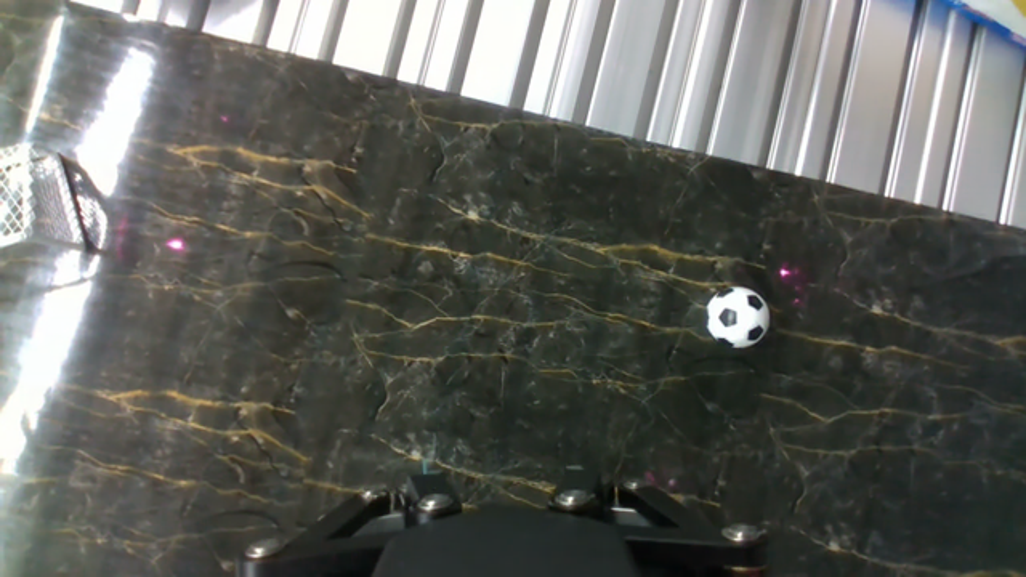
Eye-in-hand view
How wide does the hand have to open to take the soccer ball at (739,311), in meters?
Approx. 0.033 meters
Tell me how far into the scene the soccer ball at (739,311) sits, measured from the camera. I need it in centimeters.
Approx. 41.2 centimeters
